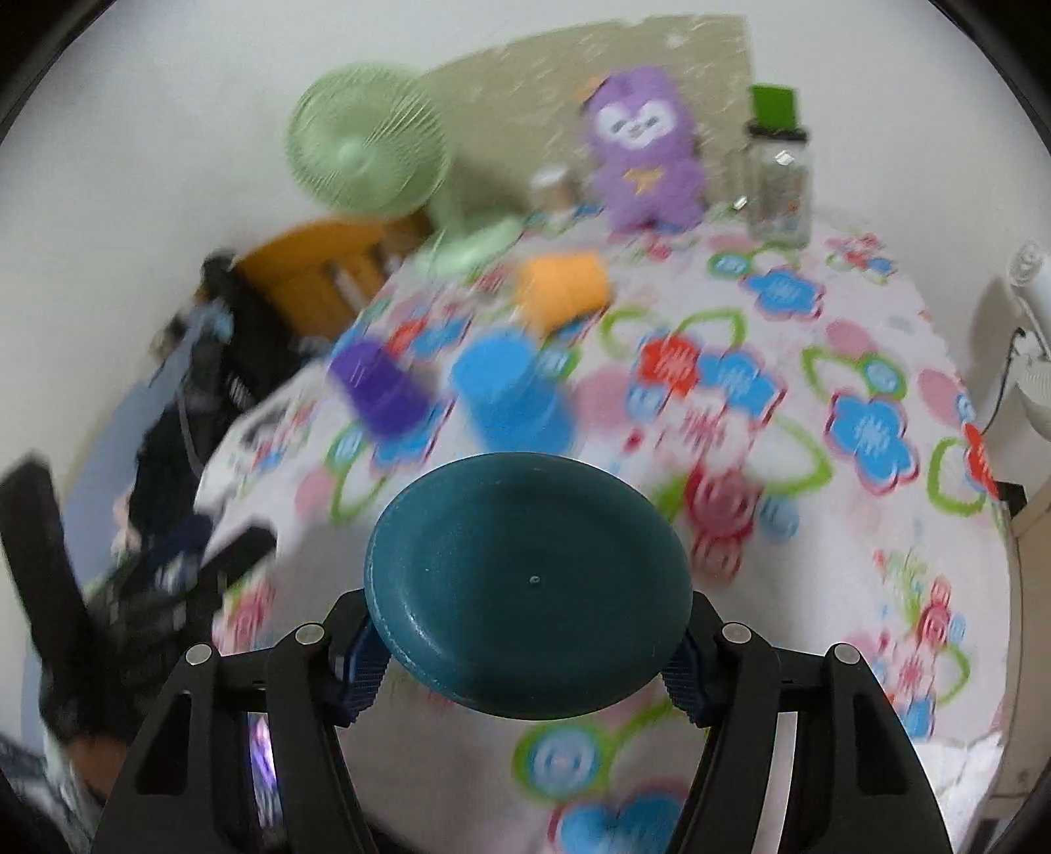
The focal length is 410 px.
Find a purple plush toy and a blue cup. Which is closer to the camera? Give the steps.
Purple plush toy: pixel (640, 123), depth ≈ 33.5 cm
Blue cup: pixel (516, 407), depth ≈ 22.6 cm
Comparison: 22.6 < 33.5
Answer: blue cup
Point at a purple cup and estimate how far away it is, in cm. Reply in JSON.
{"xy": [388, 399], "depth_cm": 30.6}
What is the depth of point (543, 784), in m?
0.155
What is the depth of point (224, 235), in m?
0.736
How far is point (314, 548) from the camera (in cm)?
29.8
